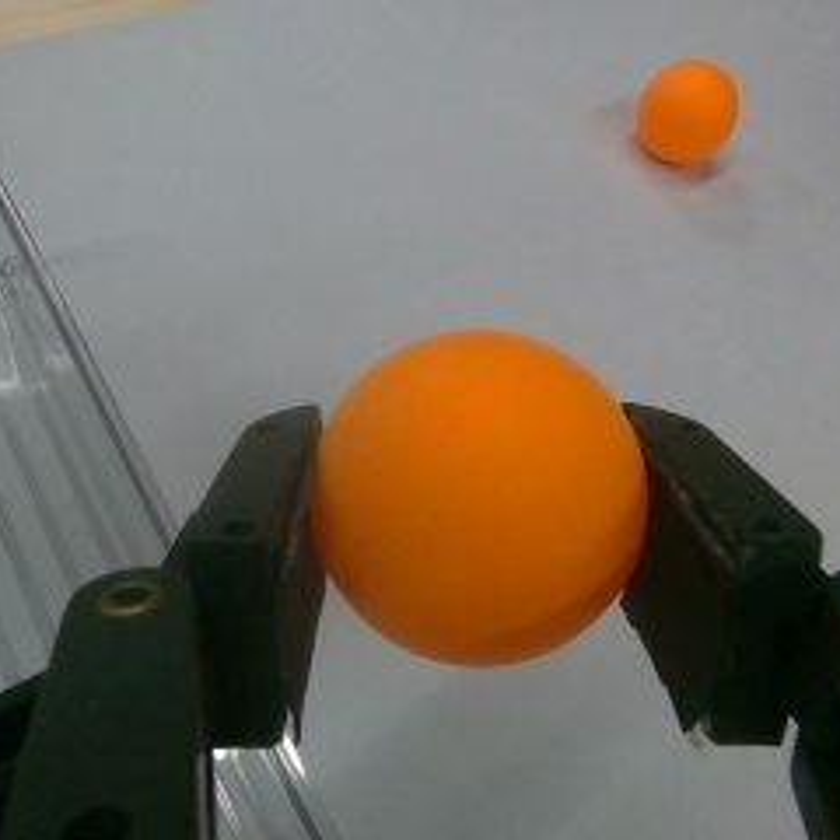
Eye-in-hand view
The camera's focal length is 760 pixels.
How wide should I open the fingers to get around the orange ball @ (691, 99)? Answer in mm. About 38 mm, judging by the image.
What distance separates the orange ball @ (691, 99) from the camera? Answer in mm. The camera is 298 mm from the orange ball @ (691, 99).
